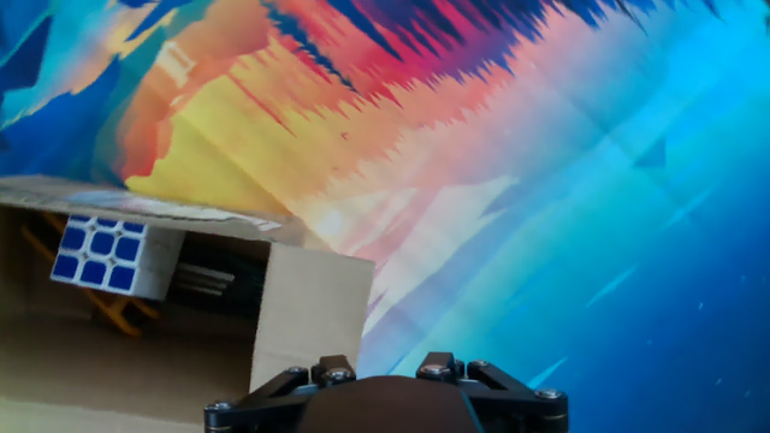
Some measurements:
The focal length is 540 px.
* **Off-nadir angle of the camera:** 5°
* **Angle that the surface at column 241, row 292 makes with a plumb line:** 82°
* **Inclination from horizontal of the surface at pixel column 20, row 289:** 88°
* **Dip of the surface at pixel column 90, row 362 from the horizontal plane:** 90°
